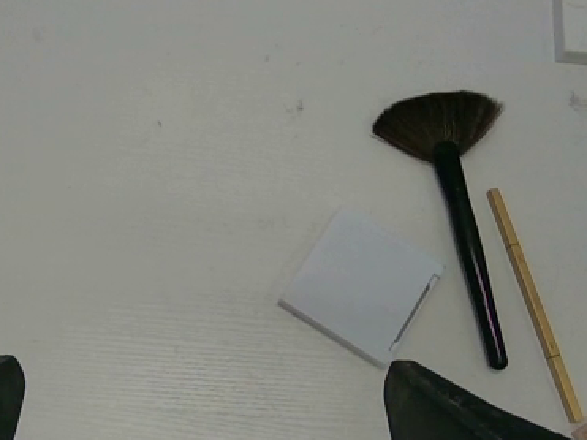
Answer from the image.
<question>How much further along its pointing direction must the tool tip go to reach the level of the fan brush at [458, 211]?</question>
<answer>20.8 cm.</answer>
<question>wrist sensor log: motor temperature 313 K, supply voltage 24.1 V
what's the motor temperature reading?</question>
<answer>313 K</answer>
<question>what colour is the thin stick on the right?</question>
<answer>it's a golden tan colour.</answer>
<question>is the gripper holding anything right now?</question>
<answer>no, there's nothing between the gripper's fingers.</answer>
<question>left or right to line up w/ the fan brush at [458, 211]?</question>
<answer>Right.</answer>
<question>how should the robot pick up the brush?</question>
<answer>grip it gently by the handle so the bristles don't get bent or squashed.</answer>
